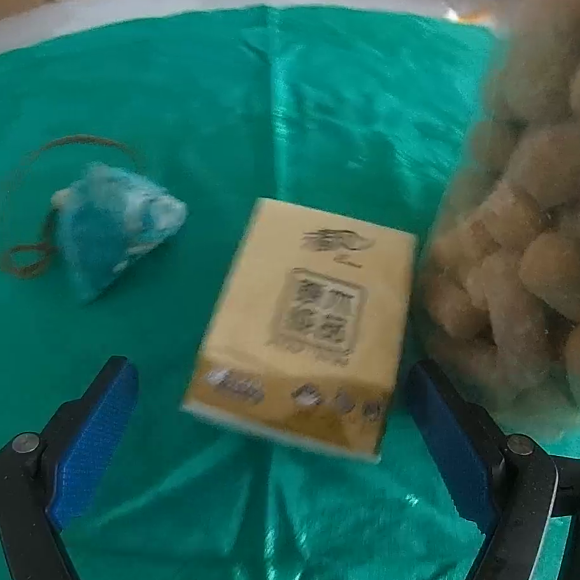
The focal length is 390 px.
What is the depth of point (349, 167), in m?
0.17
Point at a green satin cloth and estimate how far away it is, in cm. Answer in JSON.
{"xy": [216, 545], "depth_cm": 9.2}
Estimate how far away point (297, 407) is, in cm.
9.2
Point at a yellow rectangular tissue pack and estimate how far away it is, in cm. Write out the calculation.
Location: (297, 361)
Edges: (217, 305), (400, 350)
Apparent span = √((400 − 217)² + (350 − 305)²) = 188 px
Physical span ≈ 5.1 cm
Distance from the camera = focal length × physical span ÷ apparent span = 390 × 5.1 ÷ 188 = 10.6 cm
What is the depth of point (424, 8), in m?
1.37
